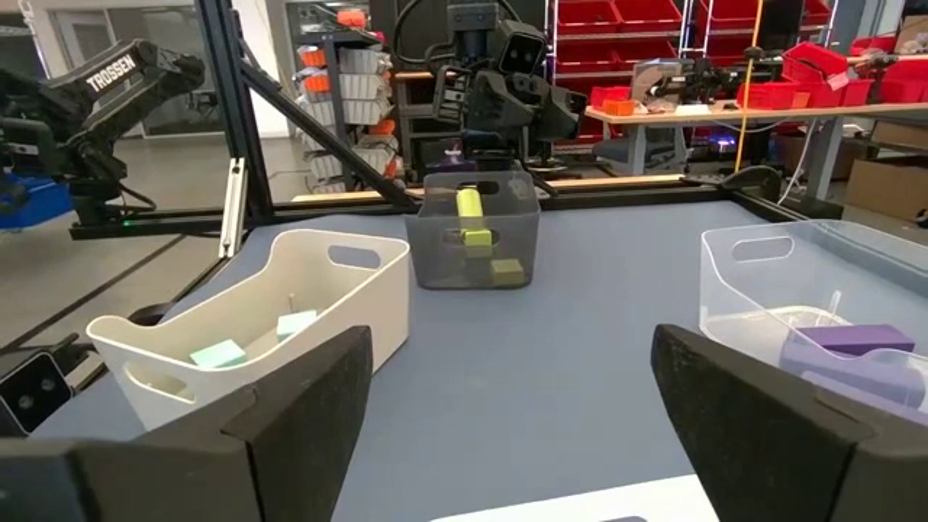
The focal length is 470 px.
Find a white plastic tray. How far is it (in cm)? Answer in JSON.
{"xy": [308, 276], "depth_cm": 43.5}
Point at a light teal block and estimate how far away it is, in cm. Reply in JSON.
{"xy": [224, 354], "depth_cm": 34.5}
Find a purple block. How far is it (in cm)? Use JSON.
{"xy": [856, 340], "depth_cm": 33.9}
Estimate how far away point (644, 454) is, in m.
0.279
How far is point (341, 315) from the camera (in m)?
0.298
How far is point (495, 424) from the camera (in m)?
0.310
